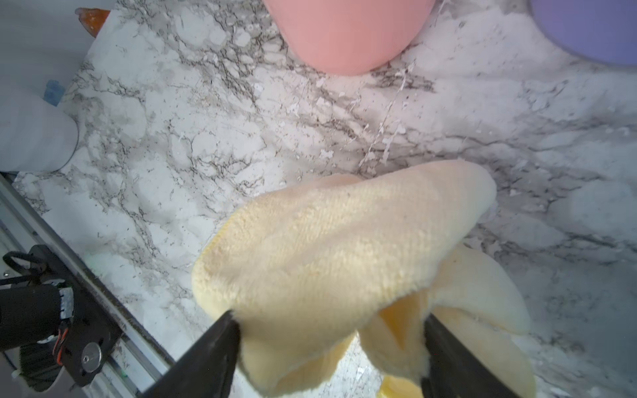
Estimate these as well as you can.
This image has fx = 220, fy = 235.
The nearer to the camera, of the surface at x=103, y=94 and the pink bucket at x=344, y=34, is the pink bucket at x=344, y=34.
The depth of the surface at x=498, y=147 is 20.6 cm.
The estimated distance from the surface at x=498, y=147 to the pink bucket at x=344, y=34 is 16.8 cm.
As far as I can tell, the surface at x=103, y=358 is 26.7 cm from the camera.
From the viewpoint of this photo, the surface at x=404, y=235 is 7.8 cm away.
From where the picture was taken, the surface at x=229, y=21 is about 31.6 cm away.
